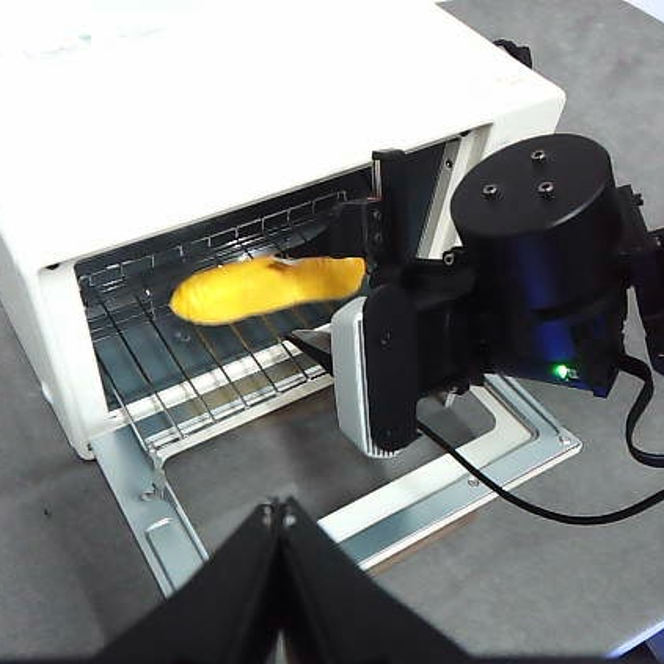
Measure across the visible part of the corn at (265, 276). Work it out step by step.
Actual size ≈ 3.7 cm
Edges: (261, 256), (274, 313)
Apparent size = √((274 − 261)² + (313 − 256)²) = 58 px
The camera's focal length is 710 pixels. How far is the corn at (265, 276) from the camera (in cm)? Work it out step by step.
Distance = focal length × actual size / apparent size = 710 × 3.7 / 58 = 45.3 cm
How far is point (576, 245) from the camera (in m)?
0.271
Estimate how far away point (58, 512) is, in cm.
47.8
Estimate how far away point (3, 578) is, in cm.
44.8
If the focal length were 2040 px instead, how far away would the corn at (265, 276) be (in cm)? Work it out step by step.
Distance = focal length × actual size / apparent size = 2040 × 3.7 / 58 = 130.1 cm
